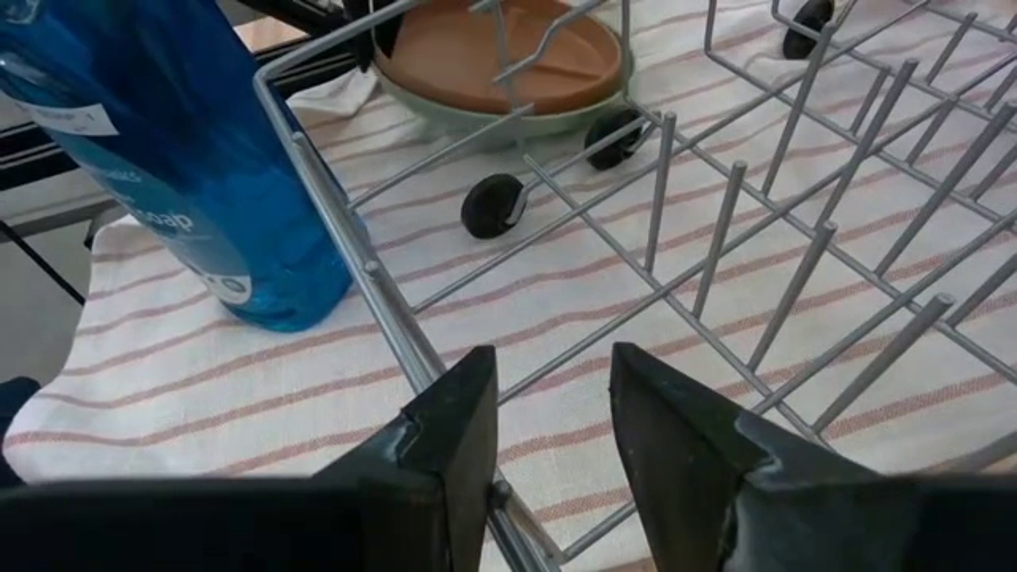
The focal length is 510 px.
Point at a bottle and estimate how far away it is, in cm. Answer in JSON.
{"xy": [129, 70], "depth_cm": 19.7}
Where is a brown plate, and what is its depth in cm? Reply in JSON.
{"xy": [442, 65], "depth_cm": 34.9}
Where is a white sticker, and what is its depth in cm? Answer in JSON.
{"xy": [72, 119], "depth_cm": 20.2}
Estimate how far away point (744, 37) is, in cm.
39.8
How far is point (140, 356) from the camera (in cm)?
32.5
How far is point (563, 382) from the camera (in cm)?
26.8
